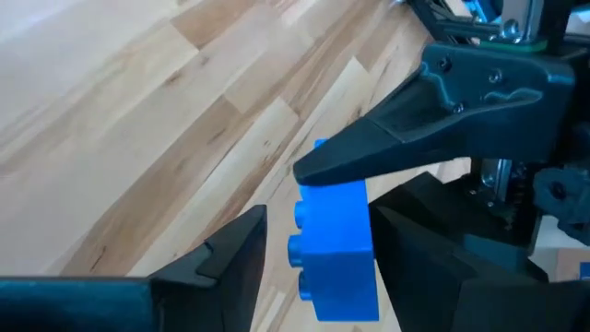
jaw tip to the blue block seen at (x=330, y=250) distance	1.9 centimeters.
